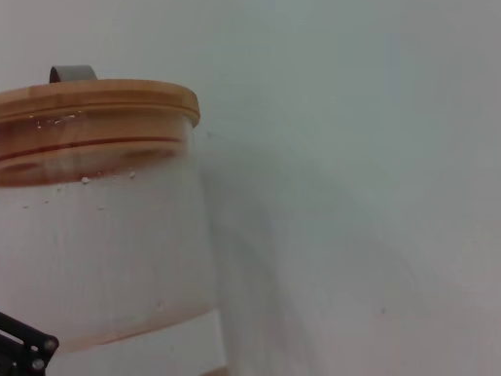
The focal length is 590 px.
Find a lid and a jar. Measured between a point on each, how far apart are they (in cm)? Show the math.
Lid: at (73, 130), depth ≈ 30.0 cm
Jar: at (88, 244), depth ≈ 30.8 cm
Difference in the image plane ≈ 6.0 cm
Depth difference = 30.8 − 30.0 = 0.8 cm
Straight-line distance = √(difference in the image plane² + depth difference²) = √(6.0² + 0.8²) = 6.1 cm
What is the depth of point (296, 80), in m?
0.45
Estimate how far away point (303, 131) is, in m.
0.44
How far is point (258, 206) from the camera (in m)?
0.45
